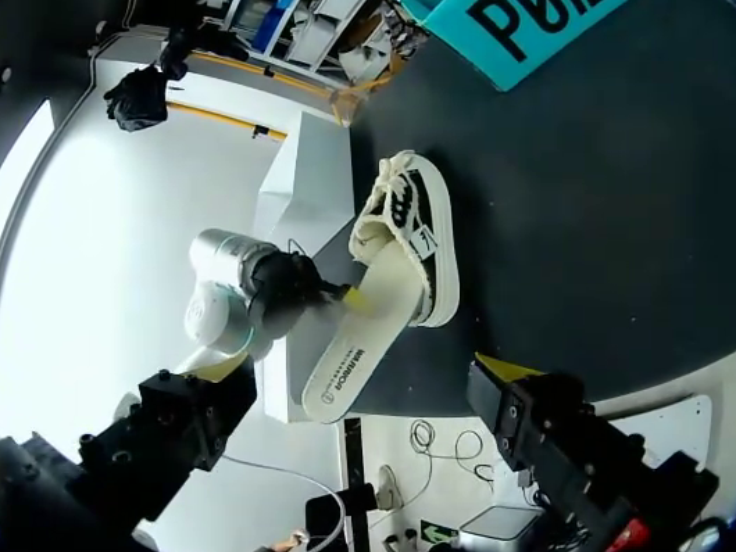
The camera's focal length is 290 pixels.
(1) Of the two, the spot at pixel (x=454, y=373) and the spot at pixel (x=261, y=248), which one is farther back?
a: the spot at pixel (x=454, y=373)
b: the spot at pixel (x=261, y=248)
Solution: b
(2) The spot at pixel (x=568, y=264) vs the spot at pixel (x=431, y=462): is the first one farther from the camera?
a: No
b: Yes
Solution: a
(3) Distance of the spot at pixel (x=486, y=57) from the lens?
a: 161mm
b: 251mm
Solution: b
